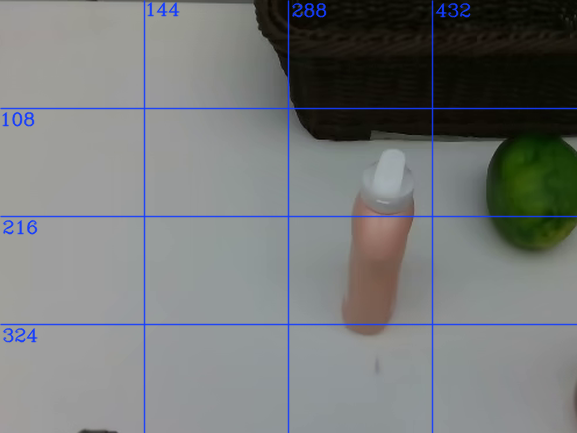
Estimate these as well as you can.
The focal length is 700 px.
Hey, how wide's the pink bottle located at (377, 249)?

approximately 29 mm

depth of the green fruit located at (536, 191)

approximately 442 mm

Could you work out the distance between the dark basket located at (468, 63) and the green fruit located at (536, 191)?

approximately 100 mm

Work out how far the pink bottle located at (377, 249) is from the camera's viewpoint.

approximately 367 mm

